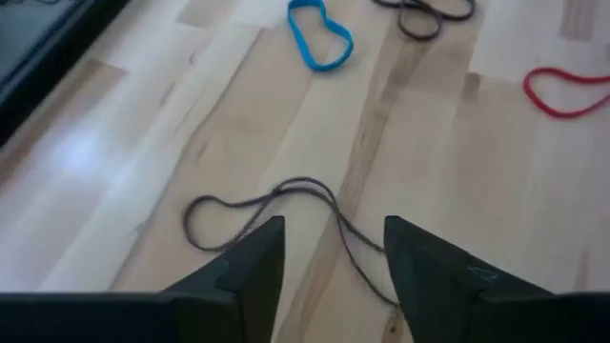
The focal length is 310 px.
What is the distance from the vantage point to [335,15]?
22.2cm

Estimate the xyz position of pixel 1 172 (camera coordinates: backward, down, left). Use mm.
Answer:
(-204, -1, 204)

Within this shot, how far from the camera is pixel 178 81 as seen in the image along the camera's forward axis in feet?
0.71

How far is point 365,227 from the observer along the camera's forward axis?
160mm

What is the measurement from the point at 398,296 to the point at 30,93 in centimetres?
27.5

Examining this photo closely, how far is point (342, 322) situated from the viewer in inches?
5.65

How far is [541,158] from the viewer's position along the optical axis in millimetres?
162

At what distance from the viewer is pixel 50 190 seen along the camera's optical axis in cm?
19.3

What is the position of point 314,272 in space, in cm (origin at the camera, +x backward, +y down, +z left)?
(-15.4, 4.9, -0.3)

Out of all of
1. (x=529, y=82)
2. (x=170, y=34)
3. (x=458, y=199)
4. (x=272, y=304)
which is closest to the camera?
(x=272, y=304)

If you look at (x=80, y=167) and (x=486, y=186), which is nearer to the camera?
(x=486, y=186)

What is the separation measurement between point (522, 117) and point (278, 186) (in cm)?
14.3

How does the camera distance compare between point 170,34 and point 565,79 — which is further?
point 170,34

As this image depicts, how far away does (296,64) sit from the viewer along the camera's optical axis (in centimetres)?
20.8

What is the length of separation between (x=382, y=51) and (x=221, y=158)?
125 mm

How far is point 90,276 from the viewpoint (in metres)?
0.17

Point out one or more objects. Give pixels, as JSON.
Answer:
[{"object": "grey rubber band", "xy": [275, 191]}]

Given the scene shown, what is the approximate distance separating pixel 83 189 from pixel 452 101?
0.23 m
